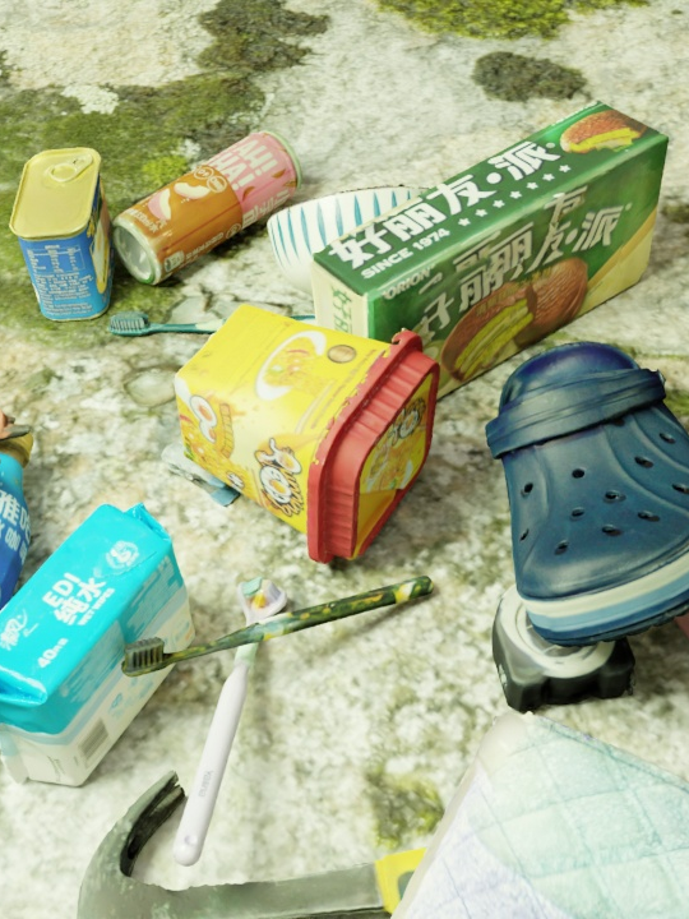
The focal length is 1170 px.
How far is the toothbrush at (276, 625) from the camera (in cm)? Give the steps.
Edge pixels: (121, 663), (430, 578)
True span across the view: about 16.8 cm
Span in pixels = sqrt((430 - 121)^2 + (663 - 578)^2) = 320 px
Distance = focal length * true span / span in pixels = 1170 * 16.8 / 320 = 61.4 cm
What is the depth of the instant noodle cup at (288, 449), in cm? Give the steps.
Edge pixels: (174, 392), (438, 392)
True span across the view: about 15.1 cm
Span in pixels = 438 - 174 = 264 px
Distance = focal length * true span / span in pixels = 1170 * 15.1 / 264 = 66.9 cm
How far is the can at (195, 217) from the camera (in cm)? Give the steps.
Edge pixels: (120, 259), (291, 151)
True span across the view: about 15.1 cm
Span in pixels = sqrt((291 - 120)^2 + (259 - 151)^2) = 202 px
Distance = focal length * true span / span in pixels = 1170 * 15.1 / 202 = 87.5 cm
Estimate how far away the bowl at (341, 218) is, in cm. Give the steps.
Edge pixels: (293, 285), (407, 186)
True span across the view: about 10.2 cm
Span in pixels = sqrt((407 - 293)^2 + (285 - 186)^2) = 151 px
Distance = focal length * true span / span in pixels = 1170 * 10.2 / 151 = 79.0 cm
